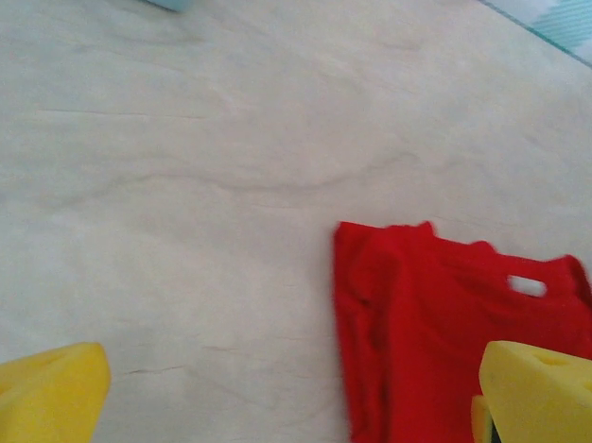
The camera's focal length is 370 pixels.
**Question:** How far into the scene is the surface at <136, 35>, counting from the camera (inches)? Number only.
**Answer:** 10.2

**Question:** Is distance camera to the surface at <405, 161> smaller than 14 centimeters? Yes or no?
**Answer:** No.

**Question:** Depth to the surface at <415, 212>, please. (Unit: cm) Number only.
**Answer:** 31.5

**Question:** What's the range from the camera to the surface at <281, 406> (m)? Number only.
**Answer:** 0.223

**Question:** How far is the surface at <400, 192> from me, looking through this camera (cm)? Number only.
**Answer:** 31.6

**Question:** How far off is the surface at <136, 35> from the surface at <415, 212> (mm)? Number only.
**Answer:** 254

